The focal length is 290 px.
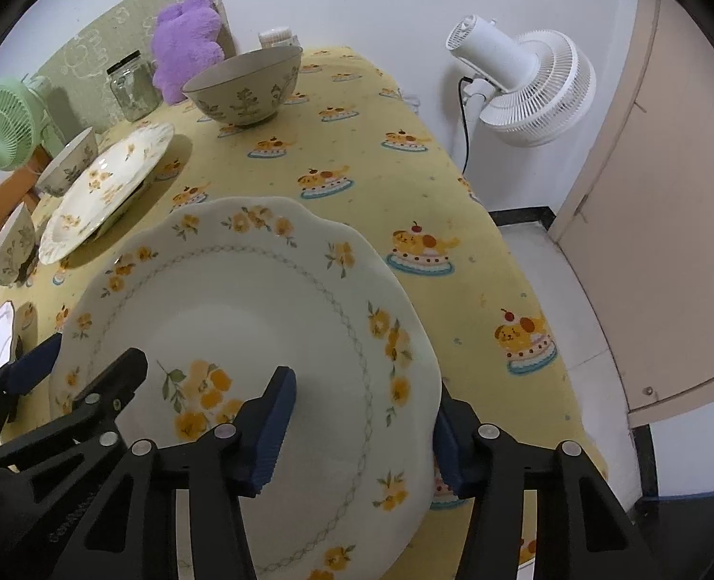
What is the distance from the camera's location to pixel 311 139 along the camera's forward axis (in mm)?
231

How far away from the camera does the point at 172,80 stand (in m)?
0.321

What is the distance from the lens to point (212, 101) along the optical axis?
0.199 m

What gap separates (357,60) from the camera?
0.359 meters

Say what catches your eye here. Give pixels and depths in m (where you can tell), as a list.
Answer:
- beige door (667, 213)
- yellow tablecloth (382, 175): 0.198 m
- white fan (524, 85): 0.361 m

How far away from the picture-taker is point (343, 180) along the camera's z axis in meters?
0.198

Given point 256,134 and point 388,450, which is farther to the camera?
point 256,134

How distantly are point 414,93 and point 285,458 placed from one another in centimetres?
71.9

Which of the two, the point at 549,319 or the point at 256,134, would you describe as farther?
the point at 549,319

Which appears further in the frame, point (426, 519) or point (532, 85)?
point (532, 85)

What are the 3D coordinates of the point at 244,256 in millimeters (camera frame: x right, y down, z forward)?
(-60, -18, 147)

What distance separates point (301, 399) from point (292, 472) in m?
0.033

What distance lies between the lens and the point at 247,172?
8.42 inches

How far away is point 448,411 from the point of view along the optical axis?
86 mm

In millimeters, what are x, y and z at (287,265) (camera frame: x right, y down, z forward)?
(-34, -12, 141)

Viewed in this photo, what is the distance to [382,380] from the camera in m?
0.106

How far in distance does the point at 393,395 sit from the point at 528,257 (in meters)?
1.141

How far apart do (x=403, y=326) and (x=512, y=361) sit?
6.7cm
